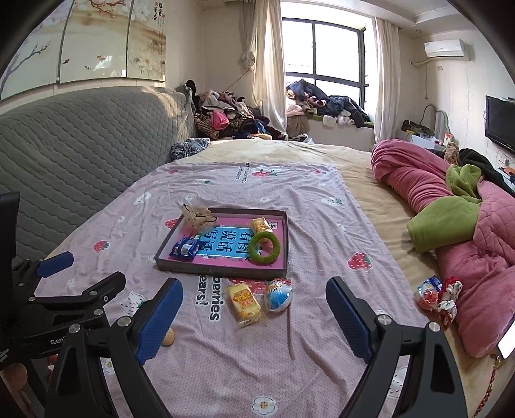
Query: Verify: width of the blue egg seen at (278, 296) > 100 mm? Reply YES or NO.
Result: NO
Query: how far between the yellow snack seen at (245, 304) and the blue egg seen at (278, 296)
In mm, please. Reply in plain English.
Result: The straight-line distance between the yellow snack seen at (245, 304) and the blue egg seen at (278, 296) is 59 mm.
